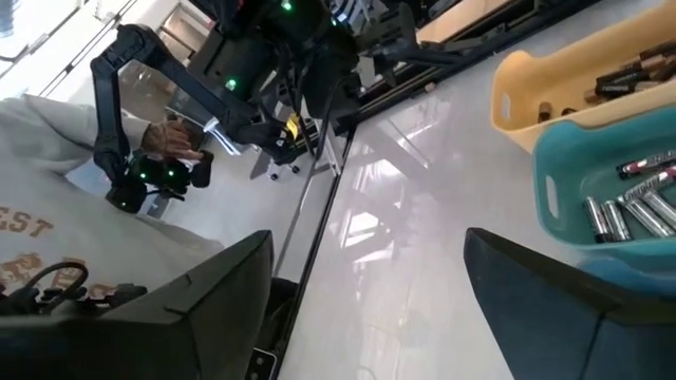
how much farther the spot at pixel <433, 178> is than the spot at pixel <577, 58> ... 12 centimeters
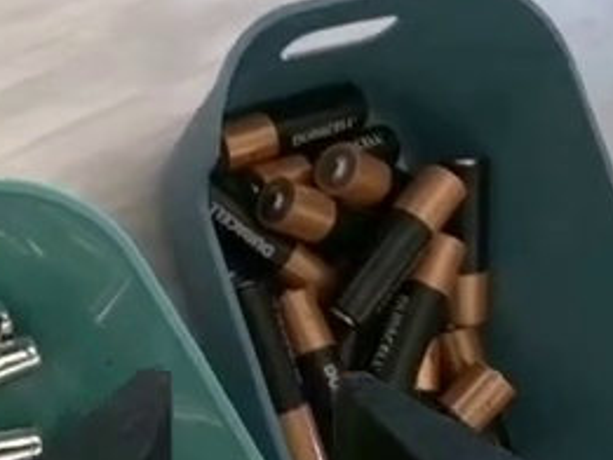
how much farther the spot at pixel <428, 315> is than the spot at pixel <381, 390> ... 11 centimeters
